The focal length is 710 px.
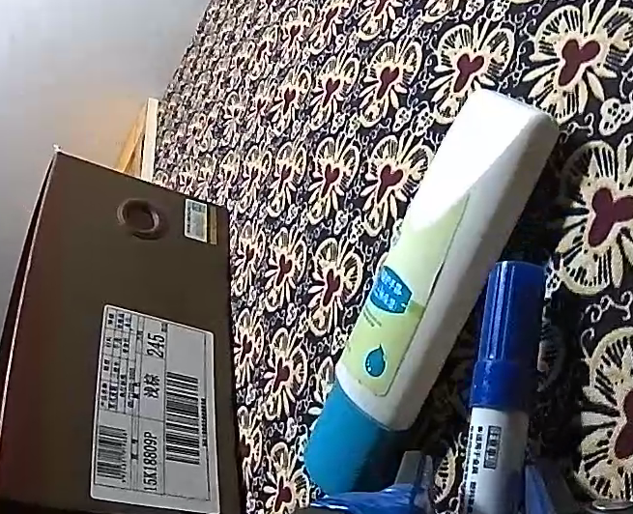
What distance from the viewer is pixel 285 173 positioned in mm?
353

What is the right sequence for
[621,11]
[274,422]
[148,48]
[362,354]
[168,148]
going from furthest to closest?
[148,48]
[168,148]
[274,422]
[362,354]
[621,11]

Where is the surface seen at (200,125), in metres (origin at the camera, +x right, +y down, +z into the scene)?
(-0.093, -0.102, 0.553)

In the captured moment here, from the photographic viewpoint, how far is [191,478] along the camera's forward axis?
12.11 inches

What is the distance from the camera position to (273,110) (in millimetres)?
393

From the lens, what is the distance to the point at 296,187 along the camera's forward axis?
337 millimetres

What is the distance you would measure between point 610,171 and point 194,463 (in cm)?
22.8

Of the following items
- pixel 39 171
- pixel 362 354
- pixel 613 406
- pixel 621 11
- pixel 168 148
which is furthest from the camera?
pixel 39 171

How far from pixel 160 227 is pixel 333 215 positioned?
13.5 cm

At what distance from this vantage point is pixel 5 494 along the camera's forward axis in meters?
0.262

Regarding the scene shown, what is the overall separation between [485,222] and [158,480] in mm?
198

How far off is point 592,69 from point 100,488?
0.245m

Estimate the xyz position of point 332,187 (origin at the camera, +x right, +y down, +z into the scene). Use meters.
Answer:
(0.006, -0.029, 0.300)

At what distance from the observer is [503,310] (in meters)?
0.140

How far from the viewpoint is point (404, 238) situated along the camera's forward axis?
0.197 metres

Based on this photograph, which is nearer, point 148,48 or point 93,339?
point 93,339

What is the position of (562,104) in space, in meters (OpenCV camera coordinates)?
(0.065, -0.042, 0.184)

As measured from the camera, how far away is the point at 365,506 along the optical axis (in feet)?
0.342

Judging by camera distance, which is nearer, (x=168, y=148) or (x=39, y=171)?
(x=168, y=148)

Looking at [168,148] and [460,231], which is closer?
[460,231]

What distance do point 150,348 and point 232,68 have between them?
25.1 centimetres

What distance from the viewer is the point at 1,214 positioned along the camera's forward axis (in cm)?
83.6

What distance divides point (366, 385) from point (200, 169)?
350 millimetres
